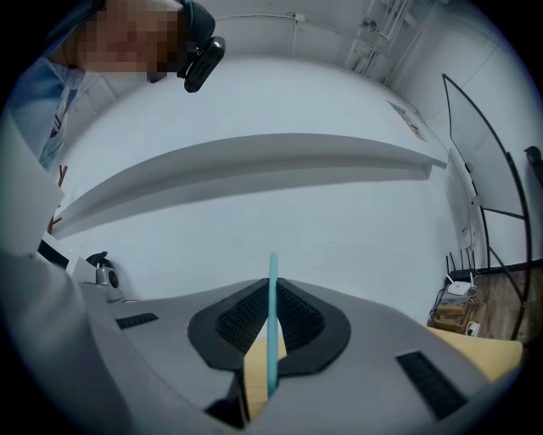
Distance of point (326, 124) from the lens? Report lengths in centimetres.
49.6 cm
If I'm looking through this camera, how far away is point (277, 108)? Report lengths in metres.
0.505 m
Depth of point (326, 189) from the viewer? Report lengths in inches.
23.4 in
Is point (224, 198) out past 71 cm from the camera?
No
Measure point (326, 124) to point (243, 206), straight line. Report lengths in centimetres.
53.3 cm
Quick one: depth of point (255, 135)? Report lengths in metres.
0.436 m
